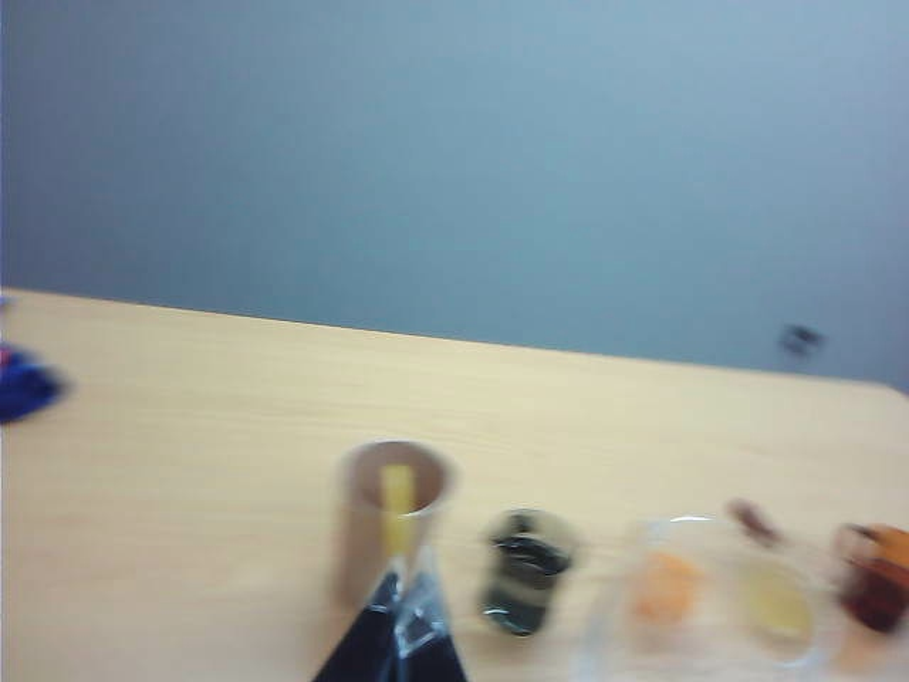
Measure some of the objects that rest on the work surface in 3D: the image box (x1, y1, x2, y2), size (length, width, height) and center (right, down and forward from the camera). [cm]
small black object: [481, 509, 577, 637]; [5.7, 5.2, 5.5]; [4.6, 15.9, 43.7] cm

